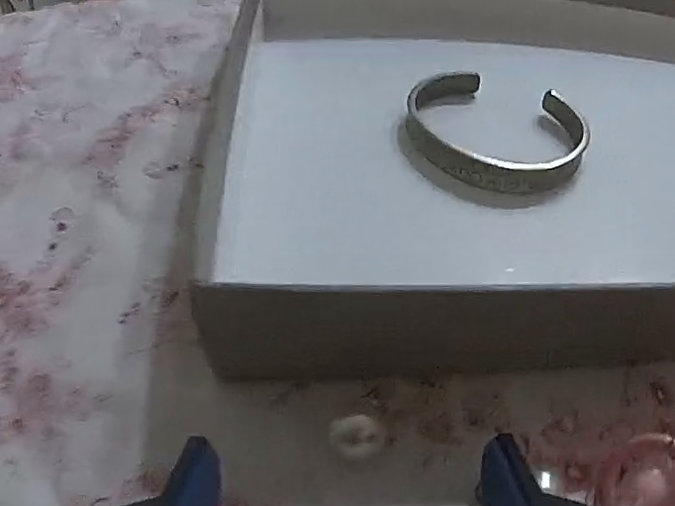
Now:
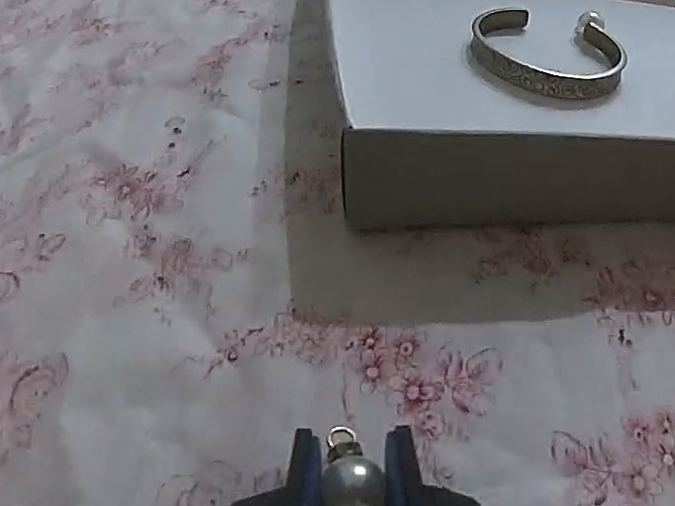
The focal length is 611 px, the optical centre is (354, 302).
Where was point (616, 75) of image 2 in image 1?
[573, 162]
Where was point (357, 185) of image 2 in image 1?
[218, 338]
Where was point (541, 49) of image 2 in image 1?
[490, 126]
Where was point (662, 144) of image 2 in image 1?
[604, 291]
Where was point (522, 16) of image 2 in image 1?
[472, 81]
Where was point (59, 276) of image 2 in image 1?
out of view
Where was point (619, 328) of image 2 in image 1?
out of view
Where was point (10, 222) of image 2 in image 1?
out of view
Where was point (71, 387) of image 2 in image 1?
out of view
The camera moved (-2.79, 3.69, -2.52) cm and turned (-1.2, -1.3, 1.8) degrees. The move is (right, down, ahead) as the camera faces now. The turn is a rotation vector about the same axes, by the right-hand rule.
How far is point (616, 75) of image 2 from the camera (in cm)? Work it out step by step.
Match in image 1: (573, 162)
Lens distortion: too large to triangulate
Depth ≈ 22.1 cm
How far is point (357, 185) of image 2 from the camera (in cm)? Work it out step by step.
Match in image 1: (218, 338)
Lens distortion: small
With the camera's turn undone = (218, 338) rotated by (1.2, 1.3, -1.8) degrees = (234, 329)
Parallax in y = 329 - 185 = 144 px
Pixels from centre = 329 - 302 = 27 px
Depth = (focal length * move down - pixels from centre * move ahead) / parallax = (611 * 3.69 - 27 * (-2.52)) / 144 = (2254.59 - (-68.04)) / 144 = 2322.63 / 144 = 16.1 cm
